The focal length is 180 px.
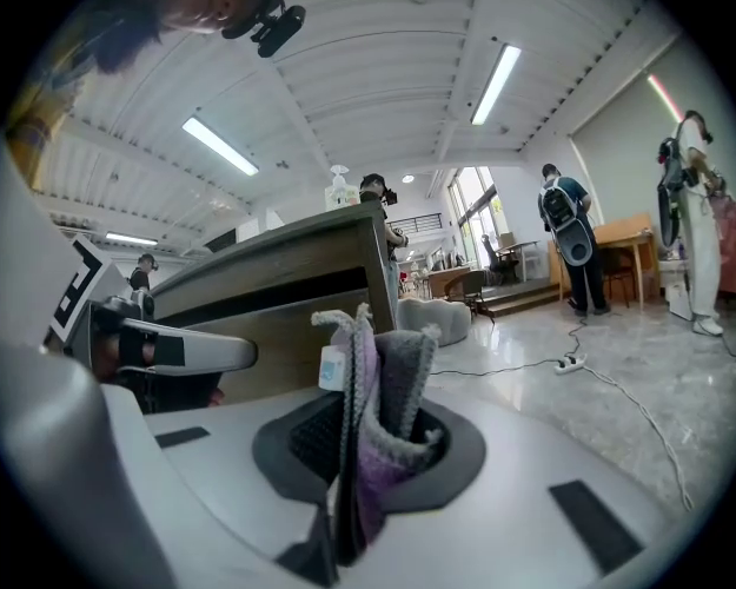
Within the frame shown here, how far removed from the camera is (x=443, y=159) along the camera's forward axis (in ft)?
8.187

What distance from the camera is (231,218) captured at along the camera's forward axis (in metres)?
3.051

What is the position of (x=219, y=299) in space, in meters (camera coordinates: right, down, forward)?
(-0.208, 0.008, 0.208)

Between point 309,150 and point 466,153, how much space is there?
8.822 feet

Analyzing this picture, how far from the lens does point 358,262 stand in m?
0.183

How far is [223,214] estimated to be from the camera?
298.1cm

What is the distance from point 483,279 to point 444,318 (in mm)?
746

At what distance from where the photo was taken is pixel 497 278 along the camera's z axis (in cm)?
307.6

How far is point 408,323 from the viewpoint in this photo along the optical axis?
1651mm

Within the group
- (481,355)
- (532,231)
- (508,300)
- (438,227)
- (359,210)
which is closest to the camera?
(359,210)

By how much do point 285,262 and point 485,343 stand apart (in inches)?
68.15

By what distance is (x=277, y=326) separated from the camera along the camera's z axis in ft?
0.659

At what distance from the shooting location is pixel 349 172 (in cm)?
270.9

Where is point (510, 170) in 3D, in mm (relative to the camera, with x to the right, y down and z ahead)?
(2870, -2504, 2530)

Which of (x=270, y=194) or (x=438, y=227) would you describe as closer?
(x=270, y=194)

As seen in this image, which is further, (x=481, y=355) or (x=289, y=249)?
(x=481, y=355)

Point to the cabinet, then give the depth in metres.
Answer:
(286, 291), 0.199 metres

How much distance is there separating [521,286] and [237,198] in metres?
5.189
